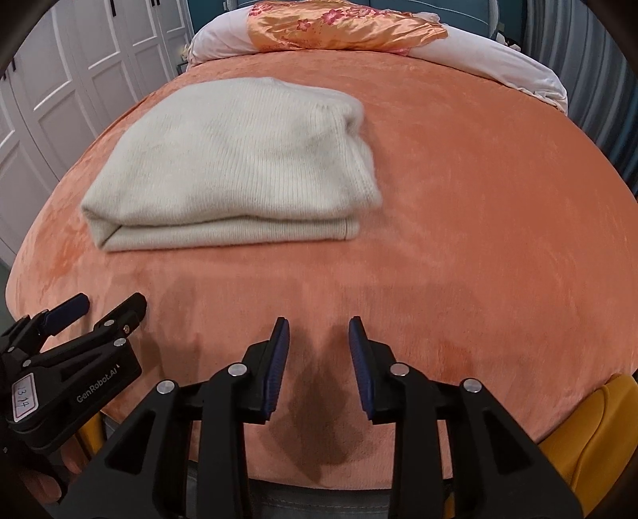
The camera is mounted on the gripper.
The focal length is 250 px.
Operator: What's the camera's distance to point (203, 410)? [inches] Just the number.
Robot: 2.1
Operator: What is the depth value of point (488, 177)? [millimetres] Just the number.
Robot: 208
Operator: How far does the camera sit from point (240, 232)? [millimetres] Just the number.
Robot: 161
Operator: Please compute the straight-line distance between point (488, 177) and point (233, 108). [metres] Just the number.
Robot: 0.261
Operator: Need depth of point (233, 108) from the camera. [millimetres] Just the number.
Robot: 172
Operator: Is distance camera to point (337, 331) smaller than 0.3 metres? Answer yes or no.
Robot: Yes.
